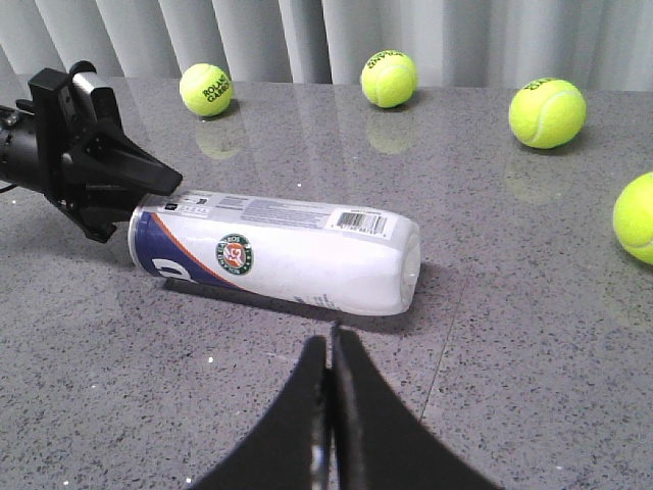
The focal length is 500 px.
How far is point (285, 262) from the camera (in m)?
0.33
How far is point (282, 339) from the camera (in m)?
0.35
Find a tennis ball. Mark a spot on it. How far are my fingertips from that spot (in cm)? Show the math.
Where the fingertips would meet: at (336, 371), depth: about 11.7 cm
Tennis ball: at (547, 109), depth: about 45.8 cm
Forward = object depth - fingertip depth = 45.8 - 11.7 = 34.1 cm
Right of the fingertips: about 20.0 cm
Down from the fingertips: about -14.4 cm
Straight-line distance = sqrt(forward^2 + right^2 + down^2) = sqrt(34.1^2 + 20.0^2 + (-14.4)^2) = 42.1 cm
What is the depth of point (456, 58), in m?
0.65
